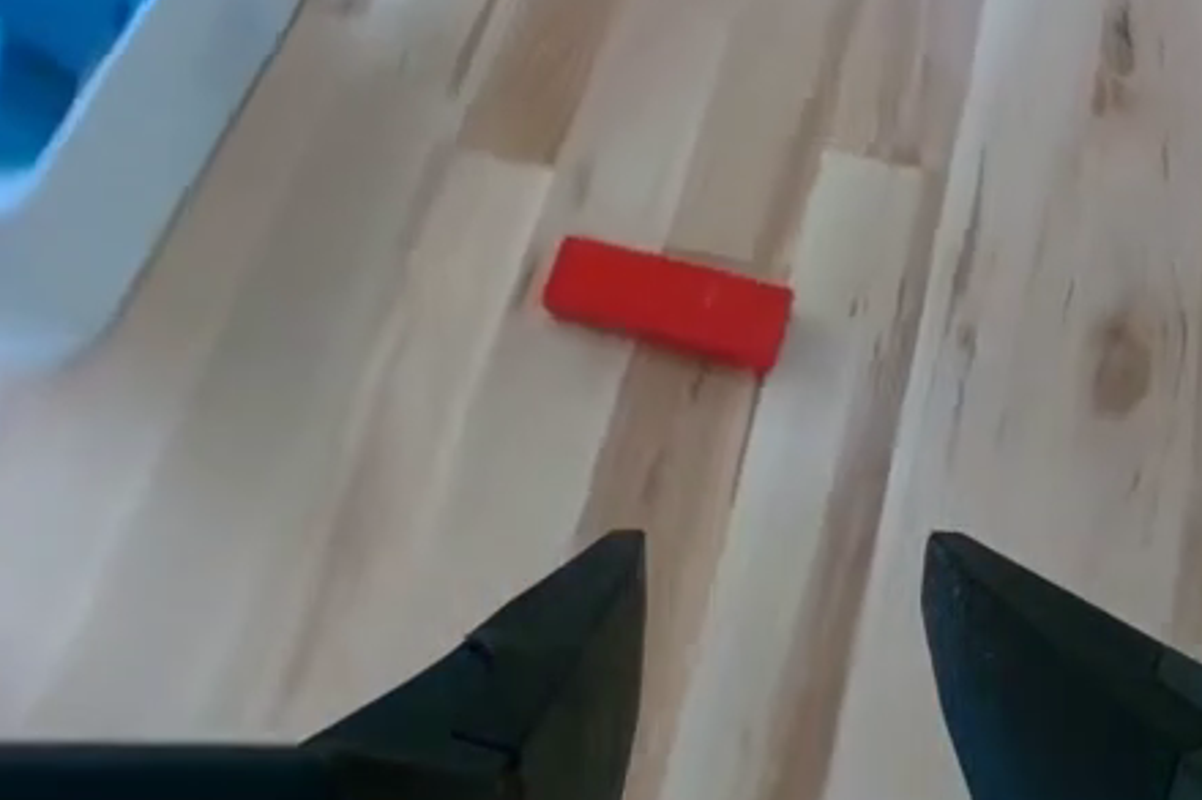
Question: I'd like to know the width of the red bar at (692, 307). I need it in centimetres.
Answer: 2.7 cm

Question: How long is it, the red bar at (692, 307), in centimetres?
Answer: It comes to about 7.5 cm.

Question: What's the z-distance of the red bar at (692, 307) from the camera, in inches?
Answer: Maybe 10.9 in.

